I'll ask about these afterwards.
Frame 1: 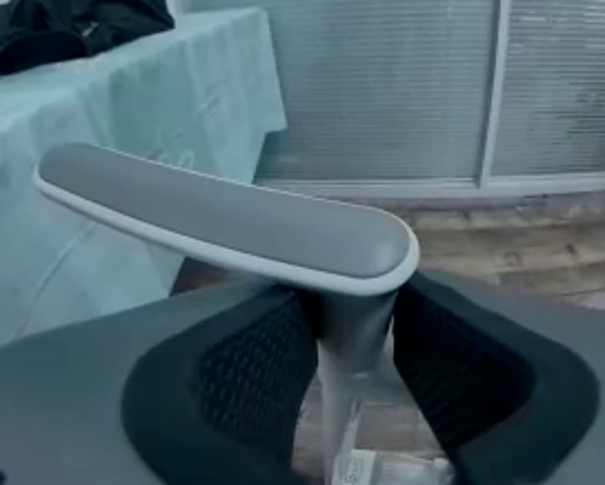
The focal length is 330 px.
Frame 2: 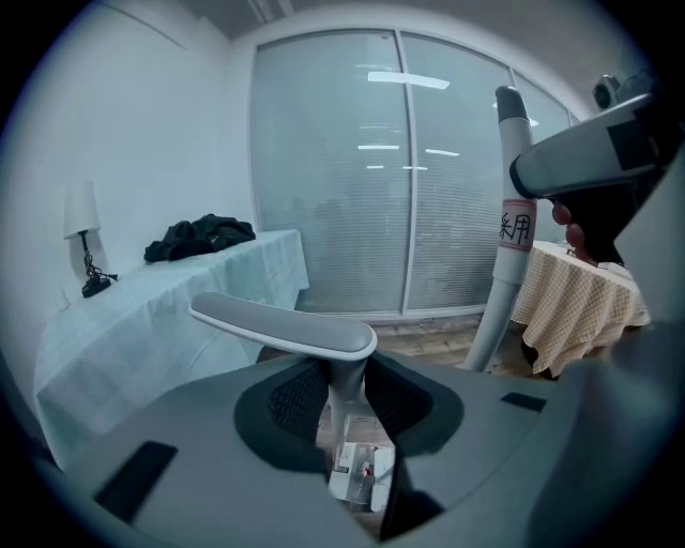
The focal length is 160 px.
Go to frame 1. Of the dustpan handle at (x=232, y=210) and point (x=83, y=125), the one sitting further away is point (x=83, y=125).
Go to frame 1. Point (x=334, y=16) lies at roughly 0.865 m from the camera.
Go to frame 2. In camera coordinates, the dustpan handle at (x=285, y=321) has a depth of 0.084 m.
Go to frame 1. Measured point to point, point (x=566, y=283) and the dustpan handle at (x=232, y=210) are 1.159 m apart.
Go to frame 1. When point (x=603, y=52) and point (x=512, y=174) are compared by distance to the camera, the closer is point (x=603, y=52).
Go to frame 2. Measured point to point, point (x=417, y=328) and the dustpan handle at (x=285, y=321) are 1.306 m apart.
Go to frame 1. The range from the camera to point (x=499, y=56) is 0.832 m.
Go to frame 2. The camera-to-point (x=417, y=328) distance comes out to 1.170 m.
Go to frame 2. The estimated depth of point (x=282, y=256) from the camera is 0.805 m.
